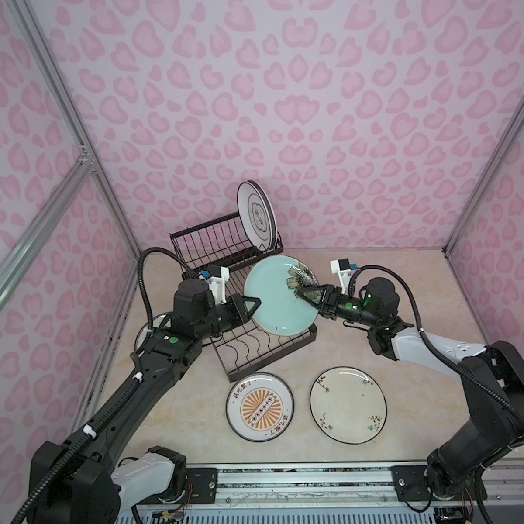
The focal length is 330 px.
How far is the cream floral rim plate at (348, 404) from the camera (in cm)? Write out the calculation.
Actual span ≈ 21.2 cm
Edge pixels: (321, 432), (376, 377)
Span in pixels = √((376 − 321)² + (432 − 377)²) = 78 px
Distance from the camera = focal length × actual span ÷ span in pixels = 330 × 21.2 ÷ 78 = 89.7 cm
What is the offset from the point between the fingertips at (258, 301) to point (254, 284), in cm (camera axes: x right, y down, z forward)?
-1.0, -4.3, -0.3
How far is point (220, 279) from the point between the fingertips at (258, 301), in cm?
11.3
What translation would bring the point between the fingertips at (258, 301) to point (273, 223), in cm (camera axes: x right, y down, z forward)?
3.5, -19.6, 5.3
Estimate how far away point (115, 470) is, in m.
0.436
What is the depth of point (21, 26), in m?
0.706
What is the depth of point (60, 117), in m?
0.846
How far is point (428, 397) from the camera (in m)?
0.880
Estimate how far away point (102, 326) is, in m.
1.056
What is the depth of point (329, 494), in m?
0.739
